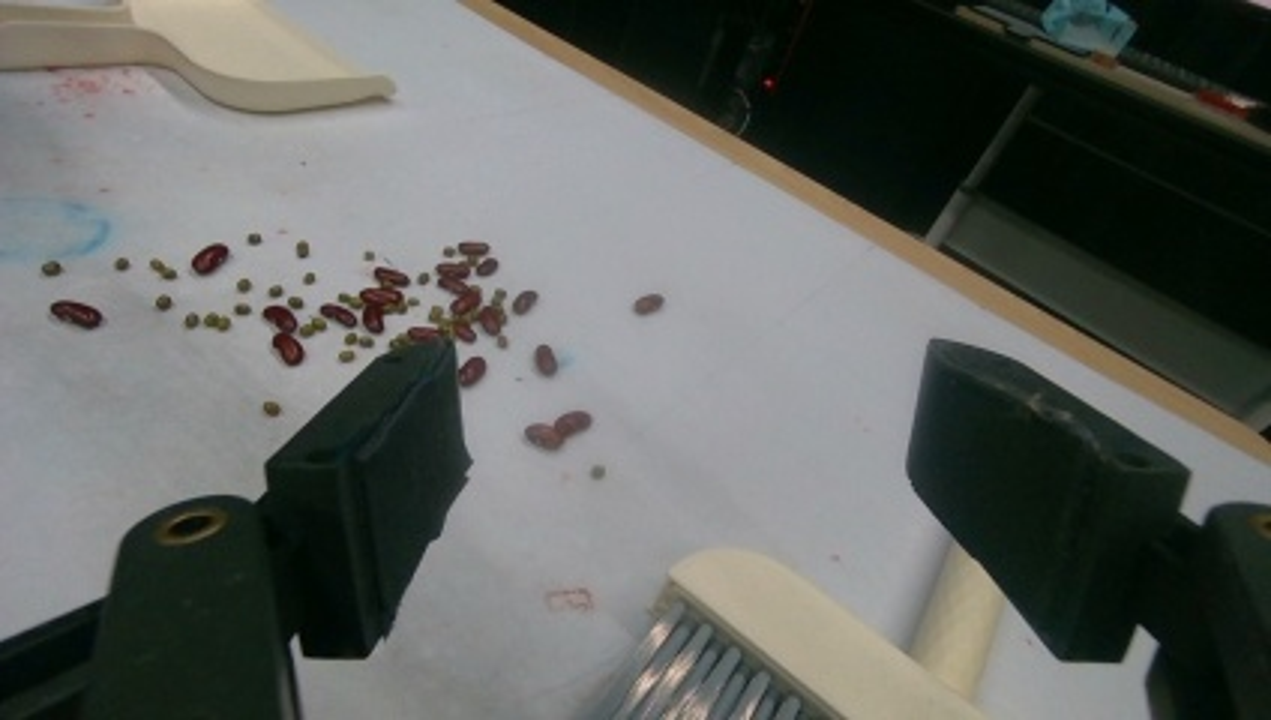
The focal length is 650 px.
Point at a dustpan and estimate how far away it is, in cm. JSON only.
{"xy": [226, 43], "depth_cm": 40.2}
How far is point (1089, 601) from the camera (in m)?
0.069
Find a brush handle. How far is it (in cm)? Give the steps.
Position in the image: (951, 646)
Endpoints: (926, 607), (993, 632)
Apparent size = √((993 - 926)² + (632 - 607)²) = 72 px
Real size ≈ 2.3 cm
Distance = focal length × real size / apparent size = 650 × 2.3 / 72 = 20.8 cm
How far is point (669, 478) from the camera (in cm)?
24.1
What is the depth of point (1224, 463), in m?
0.353
